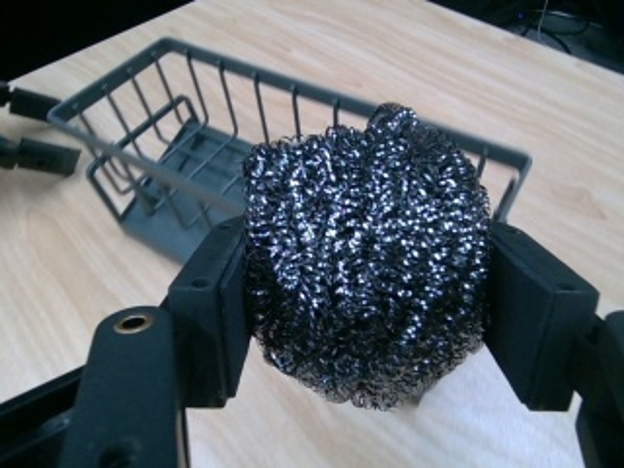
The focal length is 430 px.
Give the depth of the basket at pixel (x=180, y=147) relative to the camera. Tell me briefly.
About 295 millimeters from the camera.
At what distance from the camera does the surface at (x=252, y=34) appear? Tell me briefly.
Around 466 millimeters.
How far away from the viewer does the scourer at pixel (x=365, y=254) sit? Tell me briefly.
About 79 millimeters from the camera.
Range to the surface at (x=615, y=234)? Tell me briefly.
The camera is 276 millimeters from the surface at (x=615, y=234).
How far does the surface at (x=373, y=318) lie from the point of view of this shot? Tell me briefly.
Close to 78 millimeters.
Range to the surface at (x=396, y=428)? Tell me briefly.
Approximately 216 millimeters.
